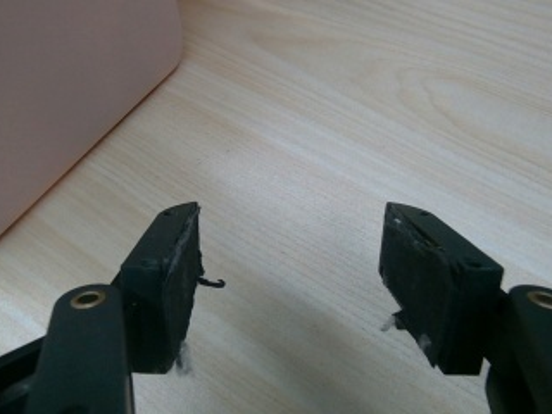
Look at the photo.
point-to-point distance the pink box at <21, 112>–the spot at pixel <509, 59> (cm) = 21.4
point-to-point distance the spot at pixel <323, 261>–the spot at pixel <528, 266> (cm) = 7.4
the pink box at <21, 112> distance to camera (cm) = 12.1
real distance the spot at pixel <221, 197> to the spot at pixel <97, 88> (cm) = 6.5
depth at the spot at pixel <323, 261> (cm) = 13.9
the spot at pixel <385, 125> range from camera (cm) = 16.8
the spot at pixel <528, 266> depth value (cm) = 13.9
